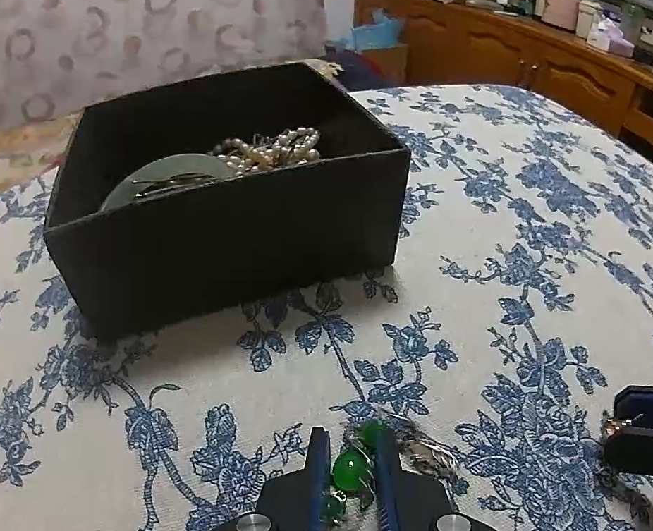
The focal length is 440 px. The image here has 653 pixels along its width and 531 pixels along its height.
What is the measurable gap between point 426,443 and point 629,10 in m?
1.75

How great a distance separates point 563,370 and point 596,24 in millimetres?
1537

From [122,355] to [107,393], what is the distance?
0.02 metres

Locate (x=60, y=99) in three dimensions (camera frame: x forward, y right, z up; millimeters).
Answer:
(1594, -1193, 797)

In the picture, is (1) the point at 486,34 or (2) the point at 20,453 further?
(1) the point at 486,34

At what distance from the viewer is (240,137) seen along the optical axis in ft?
0.81

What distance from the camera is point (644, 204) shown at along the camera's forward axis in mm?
248

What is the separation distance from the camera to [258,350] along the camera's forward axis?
15.3 centimetres

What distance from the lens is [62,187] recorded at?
143 mm

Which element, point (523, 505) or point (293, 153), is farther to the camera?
point (293, 153)

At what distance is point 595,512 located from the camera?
102 millimetres

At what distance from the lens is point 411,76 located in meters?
1.82

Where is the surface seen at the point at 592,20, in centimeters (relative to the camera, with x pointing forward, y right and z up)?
(115.8, 90.4, 92.5)

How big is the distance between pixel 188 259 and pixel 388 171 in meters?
0.08

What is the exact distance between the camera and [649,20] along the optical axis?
3.710ft

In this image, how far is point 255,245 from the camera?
0.501 feet

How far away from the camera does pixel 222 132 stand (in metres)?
0.24

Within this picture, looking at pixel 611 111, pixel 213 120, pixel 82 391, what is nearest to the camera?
pixel 82 391

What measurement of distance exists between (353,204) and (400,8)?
1980 millimetres

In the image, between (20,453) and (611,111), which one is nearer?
(20,453)

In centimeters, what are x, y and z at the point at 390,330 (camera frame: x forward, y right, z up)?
(16.0, 2.4, -2.4)

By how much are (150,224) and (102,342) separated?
0.06 meters

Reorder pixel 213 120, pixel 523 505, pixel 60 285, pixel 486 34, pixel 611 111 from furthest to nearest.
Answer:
pixel 486 34 > pixel 611 111 > pixel 213 120 > pixel 60 285 > pixel 523 505
